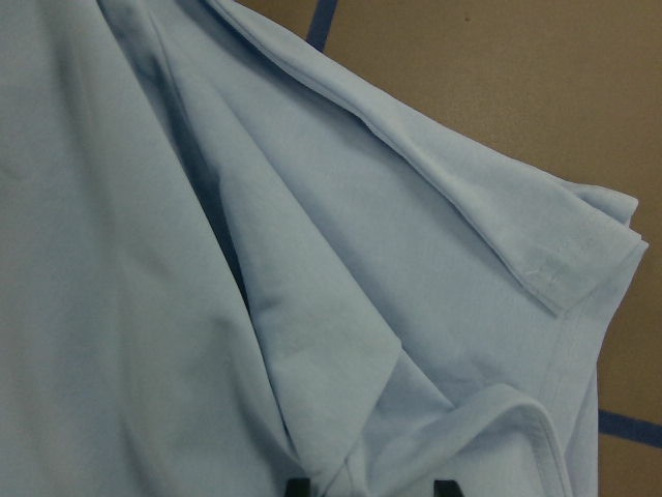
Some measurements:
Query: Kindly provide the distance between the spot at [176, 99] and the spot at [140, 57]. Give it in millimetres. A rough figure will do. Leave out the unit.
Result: 28
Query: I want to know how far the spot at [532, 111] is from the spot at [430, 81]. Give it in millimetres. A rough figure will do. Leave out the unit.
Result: 55
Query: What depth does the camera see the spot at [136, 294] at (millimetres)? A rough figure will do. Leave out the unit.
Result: 179
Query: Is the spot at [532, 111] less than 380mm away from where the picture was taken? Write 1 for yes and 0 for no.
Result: 1
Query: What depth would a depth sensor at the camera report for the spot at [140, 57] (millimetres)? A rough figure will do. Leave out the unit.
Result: 208
